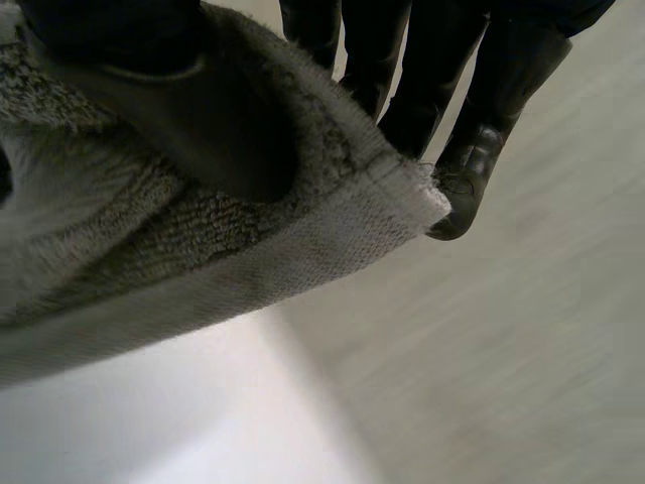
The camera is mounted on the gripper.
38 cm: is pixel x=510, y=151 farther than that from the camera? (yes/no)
yes
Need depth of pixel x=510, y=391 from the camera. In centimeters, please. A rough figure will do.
Close to 52 cm.
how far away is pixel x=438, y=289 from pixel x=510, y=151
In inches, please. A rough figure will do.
The distance is about 8 in.
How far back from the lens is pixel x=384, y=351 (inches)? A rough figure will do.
23 in or so.
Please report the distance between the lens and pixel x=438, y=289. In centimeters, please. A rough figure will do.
It's 56 cm away.
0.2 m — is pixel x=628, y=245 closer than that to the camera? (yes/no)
no
